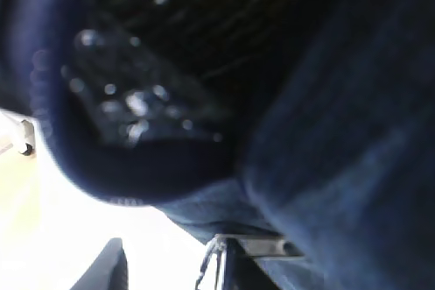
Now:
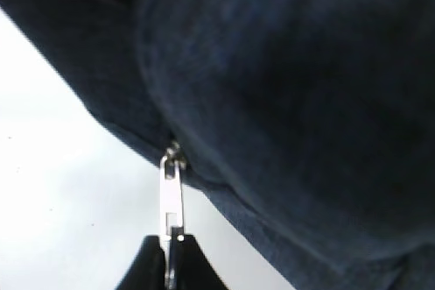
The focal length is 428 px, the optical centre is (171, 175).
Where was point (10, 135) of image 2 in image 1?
[92, 219]
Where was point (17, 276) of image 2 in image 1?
out of view
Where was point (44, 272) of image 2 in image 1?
out of view
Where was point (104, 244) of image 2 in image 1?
out of view
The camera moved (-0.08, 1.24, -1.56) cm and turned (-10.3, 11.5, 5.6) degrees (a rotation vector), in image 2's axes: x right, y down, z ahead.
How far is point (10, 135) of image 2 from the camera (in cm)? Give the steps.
Same point in image 1: (92, 219)
Lens distortion: small
Without the rotation = (92, 219) rotated by (10.3, -11.5, -5.6) degrees = (0, 154)
Parallax in y = 154 - 135 = 19 px
Pixels from centre = 154 - 175 = -21 px
Depth = (focal length · move down - pixels from centre · move ahead) / parallax = (428 · 1.24 - (-21) · (-1.56)) / 19 = (530.72 - 32.76) / 19 = 497.96 / 19 = 26.2 cm
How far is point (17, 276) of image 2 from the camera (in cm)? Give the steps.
Same point in image 1: out of view, so can't triangulate
Estimated depth ≈ 22.1 cm
